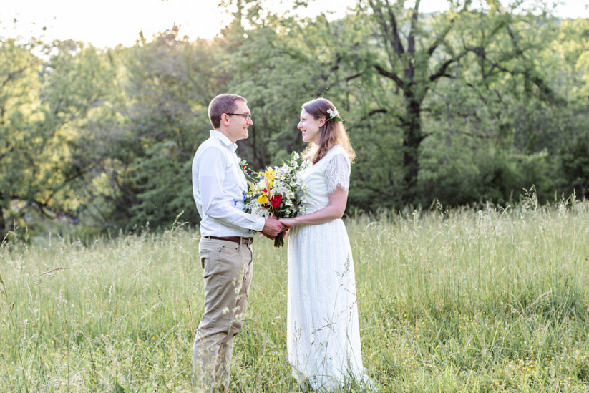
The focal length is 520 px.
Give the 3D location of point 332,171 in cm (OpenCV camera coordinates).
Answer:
(27, -18, 367)

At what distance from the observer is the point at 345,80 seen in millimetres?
15237

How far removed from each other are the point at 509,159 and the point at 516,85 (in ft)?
7.29

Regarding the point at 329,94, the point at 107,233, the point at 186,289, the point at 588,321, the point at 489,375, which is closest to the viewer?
the point at 489,375

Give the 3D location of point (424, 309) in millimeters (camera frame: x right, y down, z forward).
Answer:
(1140, 989, 4555)

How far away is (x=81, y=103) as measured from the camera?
22.5 m

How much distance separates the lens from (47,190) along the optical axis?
2192cm

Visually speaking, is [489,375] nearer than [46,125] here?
Yes

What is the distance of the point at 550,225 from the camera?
599cm

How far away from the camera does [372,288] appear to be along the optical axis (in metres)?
5.18

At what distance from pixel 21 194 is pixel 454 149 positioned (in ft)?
55.5

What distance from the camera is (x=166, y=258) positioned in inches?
287

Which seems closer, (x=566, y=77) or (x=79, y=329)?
(x=79, y=329)

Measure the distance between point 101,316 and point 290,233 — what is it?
1.90 m

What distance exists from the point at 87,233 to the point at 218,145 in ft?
64.0

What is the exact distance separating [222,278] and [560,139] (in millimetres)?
18873

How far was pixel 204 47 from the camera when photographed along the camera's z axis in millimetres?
19365

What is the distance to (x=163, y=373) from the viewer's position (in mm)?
3363

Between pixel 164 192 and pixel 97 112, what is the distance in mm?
5904

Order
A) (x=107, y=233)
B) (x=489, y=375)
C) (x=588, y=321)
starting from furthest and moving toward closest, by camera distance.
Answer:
1. (x=107, y=233)
2. (x=588, y=321)
3. (x=489, y=375)

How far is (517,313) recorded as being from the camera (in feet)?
15.0

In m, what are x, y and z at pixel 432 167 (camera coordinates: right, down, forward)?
(4.05, -0.86, 15.21)
